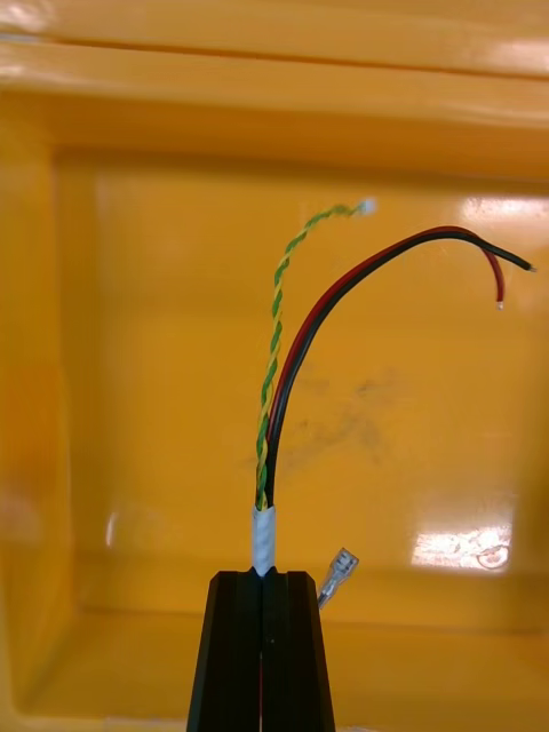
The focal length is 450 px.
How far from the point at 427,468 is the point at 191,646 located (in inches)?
6.76

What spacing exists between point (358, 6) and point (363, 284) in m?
0.116

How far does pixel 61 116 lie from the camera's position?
0.562ft

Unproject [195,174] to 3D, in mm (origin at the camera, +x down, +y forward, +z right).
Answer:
(-92, 217, -34)

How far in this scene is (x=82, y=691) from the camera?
23.2cm

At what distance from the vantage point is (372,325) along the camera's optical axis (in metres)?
0.236

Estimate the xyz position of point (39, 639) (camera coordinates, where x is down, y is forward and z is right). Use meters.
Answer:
(0.146, 0.237, -0.120)

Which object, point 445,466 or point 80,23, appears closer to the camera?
point 80,23

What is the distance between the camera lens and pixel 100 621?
273mm

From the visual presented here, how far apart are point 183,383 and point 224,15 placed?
0.528ft

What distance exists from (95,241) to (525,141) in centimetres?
19.2

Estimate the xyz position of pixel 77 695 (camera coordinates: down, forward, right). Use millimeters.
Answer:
(170, 230, -97)

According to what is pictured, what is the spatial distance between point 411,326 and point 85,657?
25.6 centimetres

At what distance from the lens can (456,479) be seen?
0.259 metres

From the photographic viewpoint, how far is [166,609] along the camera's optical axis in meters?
0.279

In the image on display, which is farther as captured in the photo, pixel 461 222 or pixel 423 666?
pixel 423 666

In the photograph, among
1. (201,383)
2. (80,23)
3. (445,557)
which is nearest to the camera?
(80,23)

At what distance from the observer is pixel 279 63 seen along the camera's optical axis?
0.148 meters

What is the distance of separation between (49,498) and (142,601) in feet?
0.300

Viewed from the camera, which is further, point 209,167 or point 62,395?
point 62,395

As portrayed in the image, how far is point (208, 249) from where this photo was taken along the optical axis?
0.226m

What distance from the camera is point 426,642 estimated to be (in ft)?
0.907

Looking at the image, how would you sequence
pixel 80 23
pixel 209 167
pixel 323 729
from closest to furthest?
pixel 323 729, pixel 80 23, pixel 209 167
